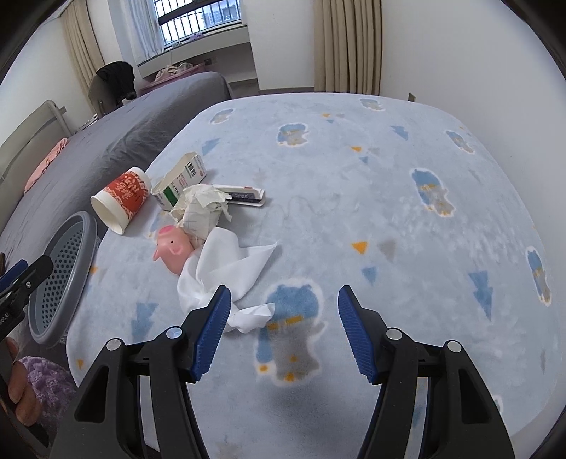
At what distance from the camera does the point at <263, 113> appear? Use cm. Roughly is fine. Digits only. 40
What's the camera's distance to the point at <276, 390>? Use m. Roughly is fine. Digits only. 0.14
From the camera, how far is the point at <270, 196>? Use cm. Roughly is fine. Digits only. 25
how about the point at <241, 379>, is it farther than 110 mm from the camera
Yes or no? yes
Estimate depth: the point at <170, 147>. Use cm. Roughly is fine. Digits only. 37
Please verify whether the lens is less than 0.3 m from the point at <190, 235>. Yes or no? yes
